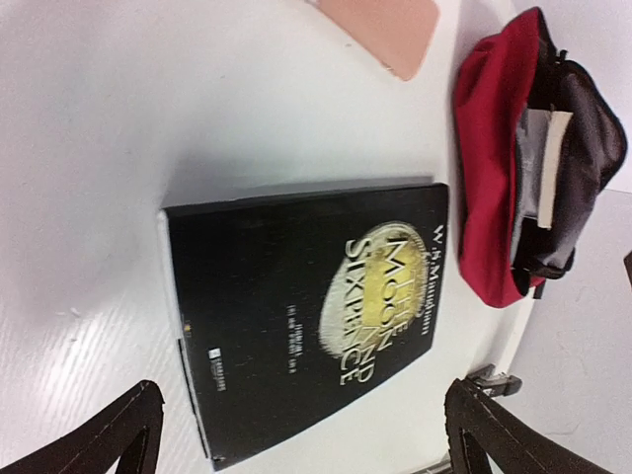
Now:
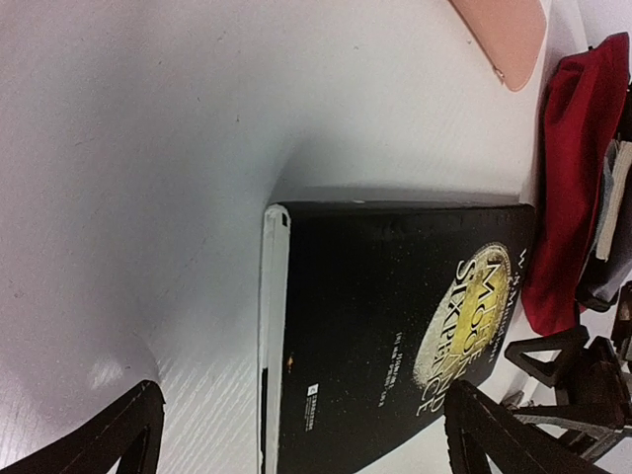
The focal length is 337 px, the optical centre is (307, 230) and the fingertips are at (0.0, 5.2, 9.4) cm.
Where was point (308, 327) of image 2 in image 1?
[197, 300]
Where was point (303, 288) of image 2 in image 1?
[186, 270]
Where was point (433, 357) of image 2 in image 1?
[341, 329]
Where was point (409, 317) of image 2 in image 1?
[299, 292]
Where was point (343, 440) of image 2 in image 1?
[262, 404]
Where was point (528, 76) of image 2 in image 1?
[420, 64]
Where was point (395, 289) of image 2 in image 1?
[276, 268]
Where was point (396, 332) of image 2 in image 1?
[287, 305]
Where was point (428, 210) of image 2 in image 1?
[301, 199]
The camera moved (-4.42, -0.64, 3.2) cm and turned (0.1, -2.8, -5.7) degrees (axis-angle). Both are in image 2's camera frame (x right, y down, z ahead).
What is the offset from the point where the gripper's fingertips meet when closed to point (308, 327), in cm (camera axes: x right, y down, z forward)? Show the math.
Match in image 1: (197, 300)
Lens distortion: too large to triangulate
Estimated depth ~ 10.9 cm
Right of the camera = (x - centre x) * depth / focal length = (308 - 307) * 10.9 / 337 = 0.0 cm
Down from the camera = (y - centre y) * depth / focal length = (327 - 230) * 10.9 / 337 = 3.1 cm
From the fingertips = (right, down, depth) - fingertips = (0.0, 3.1, 10.9) - (0.0, 5.2, 9.4) = (0.0, -2.1, 1.5) cm
Is that point where the fingertips would close? no
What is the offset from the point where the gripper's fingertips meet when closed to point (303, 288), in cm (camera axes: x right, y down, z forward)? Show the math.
Match in image 1: (186, 270)
Lens distortion: too large to triangulate
Estimated depth ~ 10.4 cm
Right of the camera = (x - centre x) * depth / focal length = (303 - 307) * 10.4 / 337 = -0.1 cm
Down from the camera = (y - centre y) * depth / focal length = (288 - 230) * 10.4 / 337 = 1.8 cm
From the fingertips = (right, down, depth) - fingertips = (-0.1, 1.8, 10.4) - (0.0, 5.2, 9.4) = (-0.1, -3.4, 1.0) cm
Is that point where the fingertips would close? no
